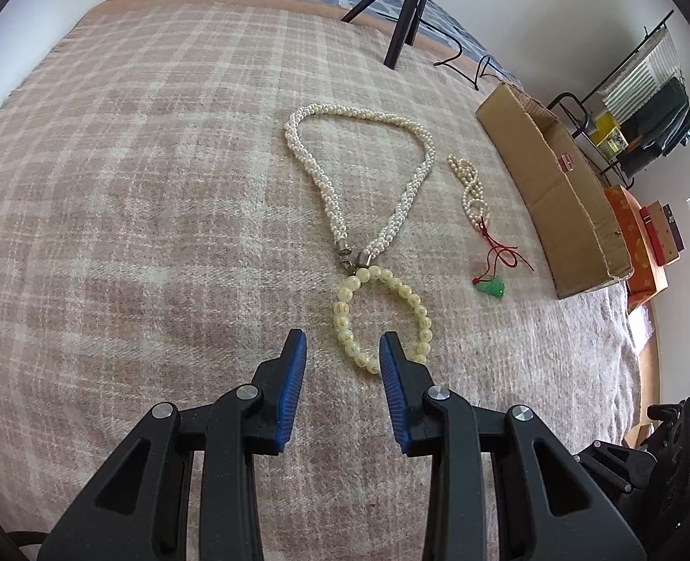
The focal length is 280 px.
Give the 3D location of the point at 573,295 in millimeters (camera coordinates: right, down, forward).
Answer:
(221, 17, 211)

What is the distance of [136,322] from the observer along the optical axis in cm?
10.8

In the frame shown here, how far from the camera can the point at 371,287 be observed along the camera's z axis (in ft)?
0.522

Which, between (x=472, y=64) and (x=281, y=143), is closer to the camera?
(x=281, y=143)

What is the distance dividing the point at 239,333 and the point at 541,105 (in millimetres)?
458

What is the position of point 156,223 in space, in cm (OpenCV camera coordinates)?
(-10.0, -2.9, 12.5)

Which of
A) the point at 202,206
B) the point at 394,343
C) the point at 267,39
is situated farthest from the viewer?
the point at 267,39

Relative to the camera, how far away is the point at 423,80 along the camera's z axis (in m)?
0.282

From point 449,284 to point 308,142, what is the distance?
13.5 centimetres

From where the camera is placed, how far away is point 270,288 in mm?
138

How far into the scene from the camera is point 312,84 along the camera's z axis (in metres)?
0.205

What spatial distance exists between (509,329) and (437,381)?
0.263ft

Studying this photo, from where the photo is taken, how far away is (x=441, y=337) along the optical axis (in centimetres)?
16.4

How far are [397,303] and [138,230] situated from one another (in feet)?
0.493

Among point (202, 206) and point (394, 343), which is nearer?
point (394, 343)

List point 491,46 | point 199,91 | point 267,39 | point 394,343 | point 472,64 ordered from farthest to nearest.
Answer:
1. point 491,46
2. point 472,64
3. point 267,39
4. point 199,91
5. point 394,343

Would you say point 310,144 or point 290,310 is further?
point 310,144

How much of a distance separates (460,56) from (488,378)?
58.5cm

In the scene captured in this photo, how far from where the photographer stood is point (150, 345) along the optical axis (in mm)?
108

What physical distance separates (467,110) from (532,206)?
152mm

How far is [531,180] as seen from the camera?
23.7cm

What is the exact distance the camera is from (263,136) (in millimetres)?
167

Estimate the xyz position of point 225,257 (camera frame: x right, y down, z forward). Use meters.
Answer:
(-0.060, -0.011, 0.134)
